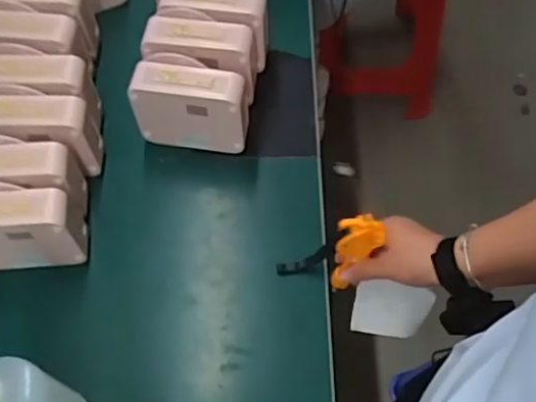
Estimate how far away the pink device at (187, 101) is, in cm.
70.5
